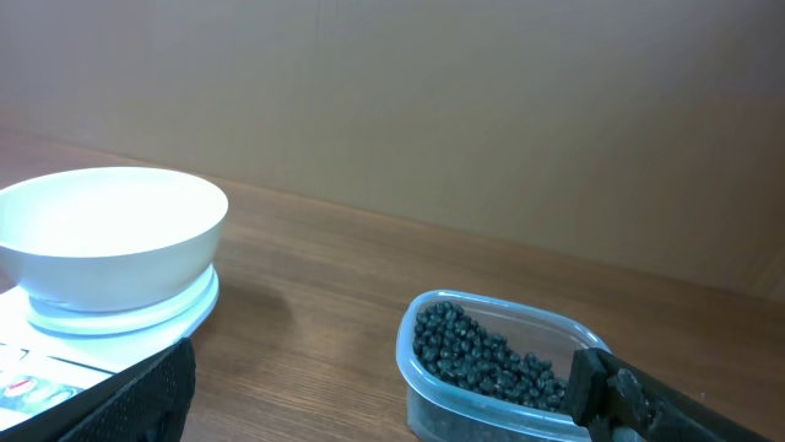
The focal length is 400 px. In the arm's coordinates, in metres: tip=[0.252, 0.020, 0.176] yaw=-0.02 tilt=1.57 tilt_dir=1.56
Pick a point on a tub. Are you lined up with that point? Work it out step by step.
Tub: pixel (417, 370)
Going straight down, the gripper lands: below the image
Gap right in the image ≈ 0.037 m
Gap up in the image ≈ 0.118 m
Image right, in the arm's axes = (cos(yaw), sin(yaw)) = (cos(-0.02), sin(-0.02)) = (1.000, -0.020)
Image up, in the arm's axes = (-sin(yaw), cos(yaw)) = (0.020, 1.000)
Move = gap right · image right + gap up · image up = 0.037 · (1.000, -0.020) + 0.118 · (0.020, 1.000) = (0.039, 0.117) m
New position = tip + move = (0.252, 0.020) + (0.039, 0.117) = (0.291, 0.137) m
Length of the move = √(0.039² + 0.117²) = 0.123 m
Lined up (within 0.02 m)? 0.123 ≥ 0.02, so no
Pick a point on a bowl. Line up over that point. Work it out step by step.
Bowl: pixel (112, 233)
Going straight down, the gripper lands: below the image
Gap right in the image ≈ -0.246 m
Gap up in the image ≈ 0.261 m
Image right, in the arm's axes = (cos(yaw), sin(yaw)) = (cos(-0.02), sin(-0.02)) = (1.000, -0.020)
Image up, in the arm's axes = (-sin(yaw), cos(yaw)) = (0.020, 1.000)
Move = gap right · image right + gap up · image up = -0.246 · (1.000, -0.020) + 0.261 · (0.020, 1.000) = (-0.241, 0.266) m
New position = tip + move = (0.252, 0.020) + (-0.241, 0.266) = (0.011, 0.286) m
Length of the move = √((-0.241)² + 0.266²) = 0.359 m
Already lined up (within 0.02 m)? 0.359 ≥ 0.02, so no
